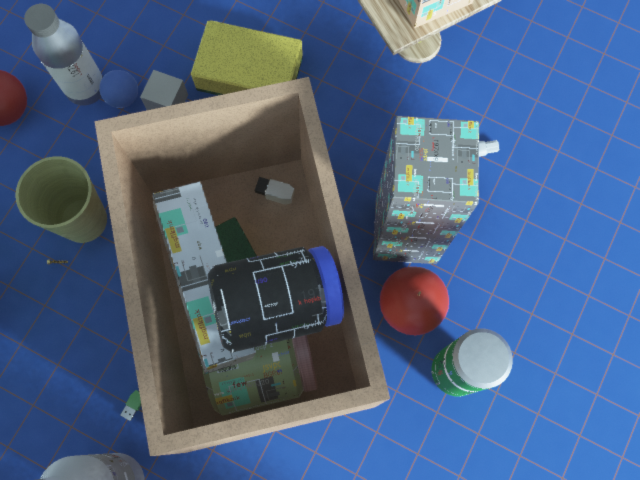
> What is the depth value of the jar at (275, 297)?
59.7 cm
> What's the z-distance of point (33, 119) from the camera?
85.0 cm
> From this vantage point, how far off is the sponge at (243, 59)?
82.9 cm
> Need to know the nearer one: point (615, 218) or the box at (425, 188).
the box at (425, 188)
> Where along the depth axis is the cup at (61, 199), counting from the camera?
80.1 cm
> What's the depth of point (352, 2) in this frame?
89.4 cm
